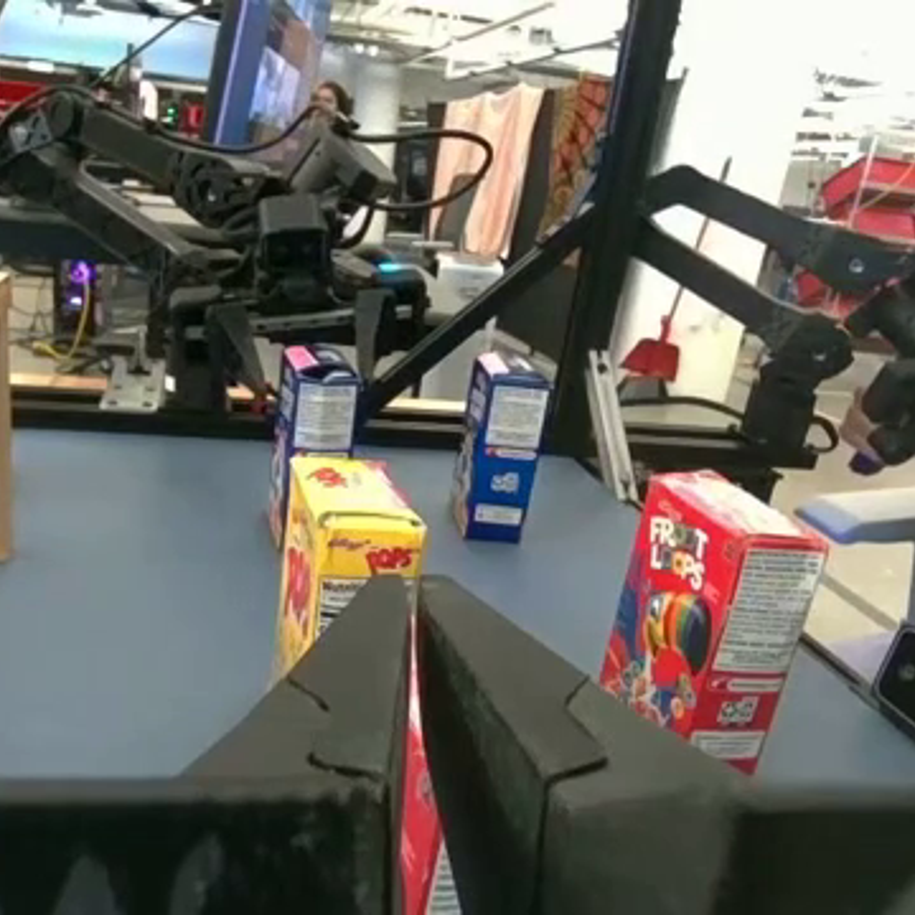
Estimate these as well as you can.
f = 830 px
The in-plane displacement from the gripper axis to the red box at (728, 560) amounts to 6.0 inches right and 3.9 inches down.
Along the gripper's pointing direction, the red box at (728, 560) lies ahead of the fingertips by 8.4 inches.
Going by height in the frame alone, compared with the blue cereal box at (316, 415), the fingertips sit lower.
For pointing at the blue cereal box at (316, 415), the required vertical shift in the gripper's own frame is down.
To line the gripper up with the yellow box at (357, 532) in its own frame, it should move 0.1 inches left and 2.8 inches down.
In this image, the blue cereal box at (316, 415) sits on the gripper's left.
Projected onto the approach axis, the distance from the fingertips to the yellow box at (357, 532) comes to 7.1 inches.
